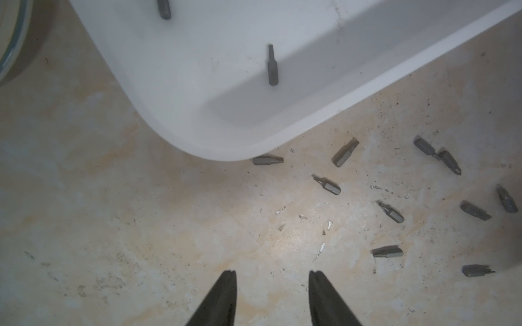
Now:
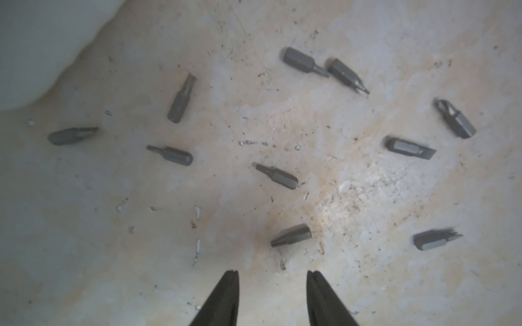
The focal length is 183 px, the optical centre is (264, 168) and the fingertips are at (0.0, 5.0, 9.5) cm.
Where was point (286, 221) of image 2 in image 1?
[385, 241]
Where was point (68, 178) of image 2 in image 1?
[249, 186]
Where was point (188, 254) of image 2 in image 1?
[313, 252]
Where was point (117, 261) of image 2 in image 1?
[263, 247]
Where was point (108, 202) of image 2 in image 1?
[271, 207]
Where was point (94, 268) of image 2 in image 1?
[245, 249]
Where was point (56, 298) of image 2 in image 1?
[208, 265]
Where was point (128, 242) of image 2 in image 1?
[275, 236]
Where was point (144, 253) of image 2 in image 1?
[283, 245]
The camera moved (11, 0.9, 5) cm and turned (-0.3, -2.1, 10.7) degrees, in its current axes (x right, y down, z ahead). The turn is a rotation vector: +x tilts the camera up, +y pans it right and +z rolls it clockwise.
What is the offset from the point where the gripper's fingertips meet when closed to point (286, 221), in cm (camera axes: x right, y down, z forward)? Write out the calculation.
In image 1: (385, 241)
Lens distortion: small
With the camera's turn undone = (385, 241) rotated by (0.3, 2.1, -10.7) degrees = (406, 217)
Disparity in x = 406 - 286 = 120 px
Pixels from centre = 406 - 264 = 142 px
Depth = (focal length * move right - pixels from centre * move ahead) / disparity = (183 * 11 - 142 * 5) / 120 = (2013 - 710) / 120 = 1303 / 120 = 10.9 cm
Right of the camera ≈ 1.3 cm
Down from the camera ≈ 2.9 cm
Offset = (right, down, depth) - fingertips = (1.3, 2.9, 10.9) - (0.0, 5.0, 9.5) = (1.3, -2.1, 1.4) cm
Between the fingers? no
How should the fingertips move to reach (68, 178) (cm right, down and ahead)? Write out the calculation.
In image 1: (249, 186)
Lens distortion: small
With the camera's turn undone = (249, 186) rotated by (0.3, 2.1, -10.7) degrees = (259, 187)
Disparity in x = 259 - 68 = 191 px
Pixels from centre = 259 - 264 = -5 px
Depth = (focal length * move right - pixels from centre * move ahead) / disparity = (183 * 11 - (-5) * 5) / 191 = (2013 - (-25)) / 191 = 2038 / 191 = 10.7 cm
Right of the camera = (x - centre x) * depth / focal length = (68 - 264) * 10.7 / 183 = -11.5 cm
Down from the camera = (y - centre y) * depth / focal length = (178 - 168) * 10.7 / 183 = 0.6 cm
Offset = (right, down, depth) - fingertips = (-11.5, 0.6, 10.7) - (0.0, 5.0, 9.5) = (-11.5, -4.4, 1.2) cm
Between the fingers? no
